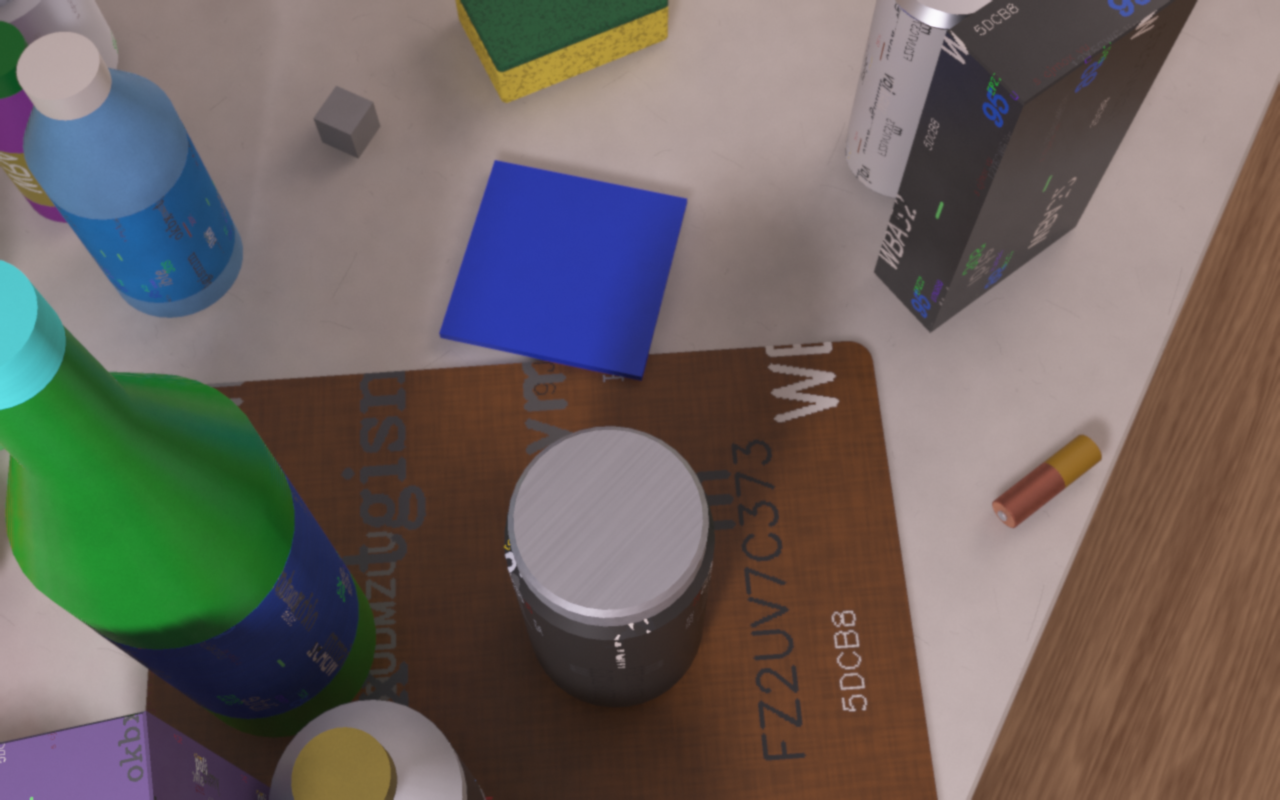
which farther the battery at (1047, 481) vs the box at (1016, 140): the battery
true width of the block at (347, 122): 2.6 cm
measured depth of the bottle at (172, 530): 39.7 cm
